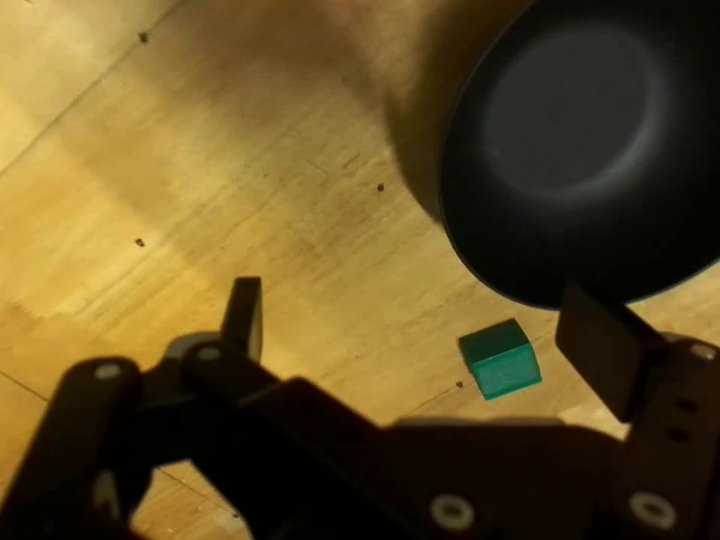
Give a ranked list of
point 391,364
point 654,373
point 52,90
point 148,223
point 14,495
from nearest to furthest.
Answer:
point 14,495, point 654,373, point 52,90, point 148,223, point 391,364

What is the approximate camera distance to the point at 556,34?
288 mm

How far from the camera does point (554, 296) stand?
295 mm

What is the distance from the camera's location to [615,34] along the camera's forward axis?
0.292 m

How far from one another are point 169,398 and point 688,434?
9.0 centimetres

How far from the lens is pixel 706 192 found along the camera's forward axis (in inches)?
12.15

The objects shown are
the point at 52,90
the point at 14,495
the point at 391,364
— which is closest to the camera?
the point at 14,495

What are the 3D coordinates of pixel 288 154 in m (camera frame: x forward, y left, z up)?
(0.302, 0.040, 0.064)

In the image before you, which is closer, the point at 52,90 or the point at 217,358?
the point at 217,358

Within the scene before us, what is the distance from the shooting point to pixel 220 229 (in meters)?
0.316

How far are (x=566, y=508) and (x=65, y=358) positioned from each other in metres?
0.345

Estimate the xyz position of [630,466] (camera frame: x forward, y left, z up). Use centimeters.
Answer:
(7.8, -3.6, -2.7)

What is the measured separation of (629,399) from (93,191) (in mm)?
278

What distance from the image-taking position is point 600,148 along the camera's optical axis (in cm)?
31.9

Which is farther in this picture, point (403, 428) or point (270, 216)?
point (270, 216)

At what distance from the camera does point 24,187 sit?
29.1 centimetres

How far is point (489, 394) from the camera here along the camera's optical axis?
37.7 cm

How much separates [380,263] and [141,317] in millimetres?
154

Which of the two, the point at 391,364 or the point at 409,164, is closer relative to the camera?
the point at 409,164

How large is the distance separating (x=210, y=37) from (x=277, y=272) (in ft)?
0.445

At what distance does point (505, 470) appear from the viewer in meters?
0.087

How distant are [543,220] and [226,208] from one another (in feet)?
0.598

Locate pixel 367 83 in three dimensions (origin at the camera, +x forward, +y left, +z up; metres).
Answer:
(0.290, -0.003, 0.098)
